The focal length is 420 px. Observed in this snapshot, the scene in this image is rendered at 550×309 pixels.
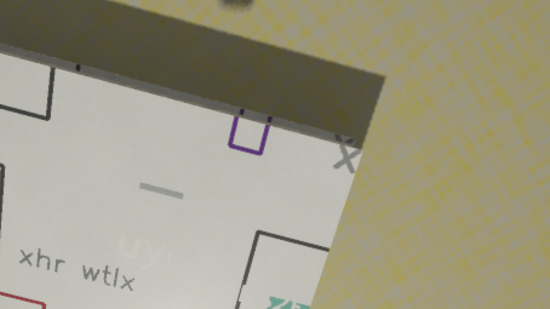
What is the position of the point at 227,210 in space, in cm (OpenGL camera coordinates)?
(-1.4, -1.7, -12.5)

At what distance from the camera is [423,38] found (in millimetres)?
125

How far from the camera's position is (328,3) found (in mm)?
124

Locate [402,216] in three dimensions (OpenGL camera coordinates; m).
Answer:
(0.042, -0.021, -0.139)

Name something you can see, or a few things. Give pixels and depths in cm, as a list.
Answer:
- book (96, 219): 12.8 cm

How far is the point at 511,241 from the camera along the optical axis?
14.0 centimetres

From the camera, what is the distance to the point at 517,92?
0.13 m

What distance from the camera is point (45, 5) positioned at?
12.7cm

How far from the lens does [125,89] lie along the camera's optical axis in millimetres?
117

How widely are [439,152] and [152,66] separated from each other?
9.3cm

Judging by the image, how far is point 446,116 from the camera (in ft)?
0.43

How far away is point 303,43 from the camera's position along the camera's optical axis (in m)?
0.13
